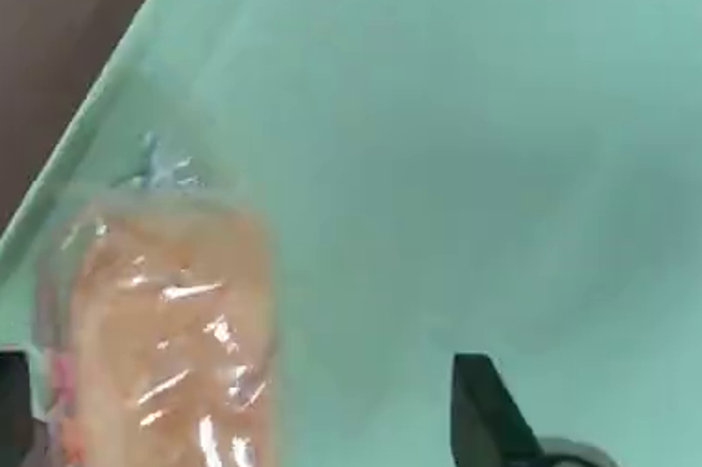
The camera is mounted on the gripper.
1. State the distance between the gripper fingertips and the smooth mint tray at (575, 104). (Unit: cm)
15.3 centimetres
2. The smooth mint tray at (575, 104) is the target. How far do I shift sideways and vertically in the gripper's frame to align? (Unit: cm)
right: 10.7 centimetres, up: 4.8 centimetres
